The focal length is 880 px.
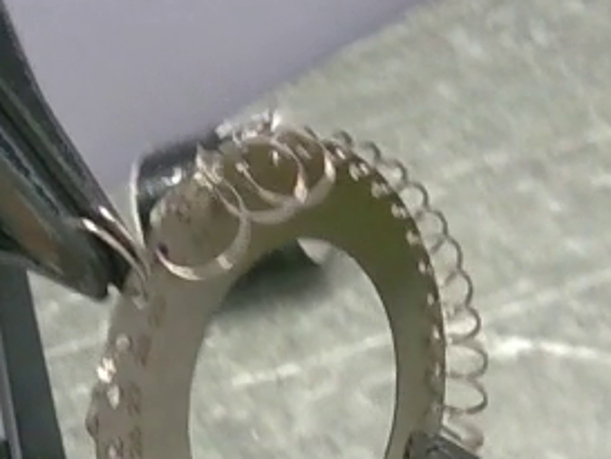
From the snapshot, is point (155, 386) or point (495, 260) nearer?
point (155, 386)

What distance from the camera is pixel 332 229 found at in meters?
0.22

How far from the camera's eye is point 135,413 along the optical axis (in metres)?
0.19

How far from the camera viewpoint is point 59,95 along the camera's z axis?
763 millimetres

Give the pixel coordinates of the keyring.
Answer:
(412, 314)

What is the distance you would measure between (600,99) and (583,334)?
0.20 meters

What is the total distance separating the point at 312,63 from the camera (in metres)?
0.84

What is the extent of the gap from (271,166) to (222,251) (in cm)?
2.5

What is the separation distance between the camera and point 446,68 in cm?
71.8

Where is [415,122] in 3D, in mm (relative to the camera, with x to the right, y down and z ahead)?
(78, -77, 680)

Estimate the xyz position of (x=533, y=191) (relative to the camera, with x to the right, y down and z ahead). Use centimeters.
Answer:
(13.8, -2.1, 57.2)

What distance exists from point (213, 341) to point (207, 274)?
1.256ft

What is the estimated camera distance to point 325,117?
73.6cm

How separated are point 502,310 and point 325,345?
0.10 m

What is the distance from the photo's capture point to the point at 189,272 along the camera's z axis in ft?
0.64

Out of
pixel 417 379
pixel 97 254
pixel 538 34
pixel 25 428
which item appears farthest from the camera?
pixel 538 34

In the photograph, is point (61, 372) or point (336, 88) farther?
point (336, 88)

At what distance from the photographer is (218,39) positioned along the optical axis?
2.617ft
